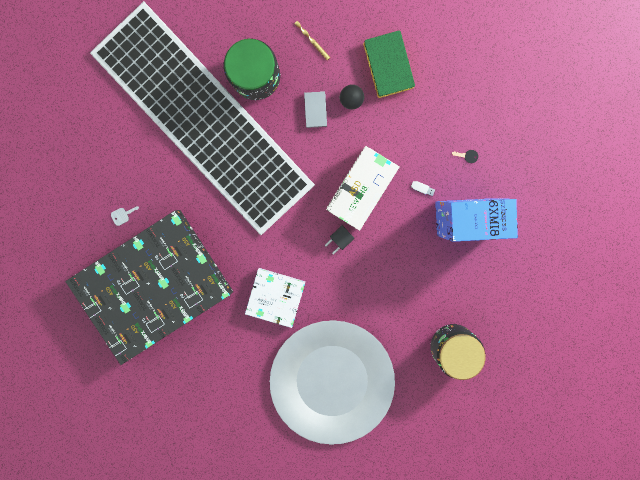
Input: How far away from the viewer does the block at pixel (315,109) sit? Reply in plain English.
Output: Somewhere near 1.46m.
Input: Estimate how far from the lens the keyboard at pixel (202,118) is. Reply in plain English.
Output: Somewhere near 1.47m.
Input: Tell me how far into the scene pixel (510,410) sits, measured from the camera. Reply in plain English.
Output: Estimated at 1.51m.
